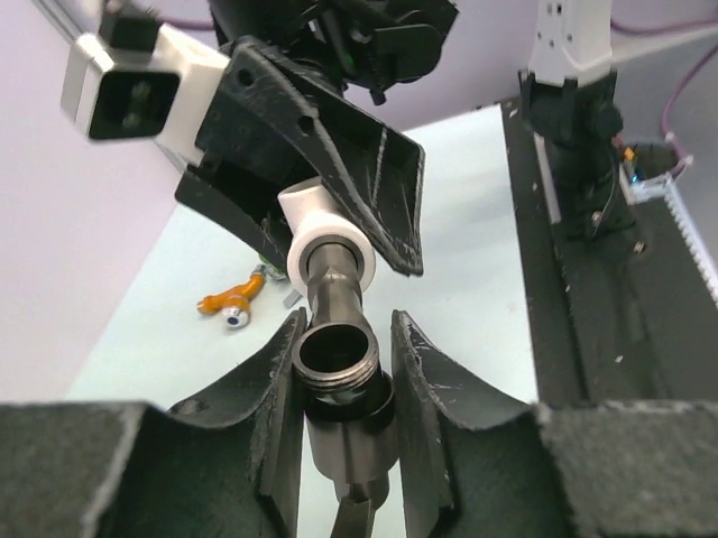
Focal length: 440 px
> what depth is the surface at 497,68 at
Approximately 29.5 inches.
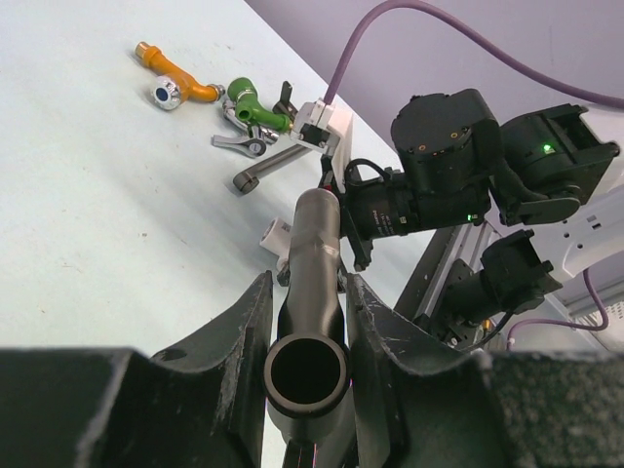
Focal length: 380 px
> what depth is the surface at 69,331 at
Approximately 10.9 inches.
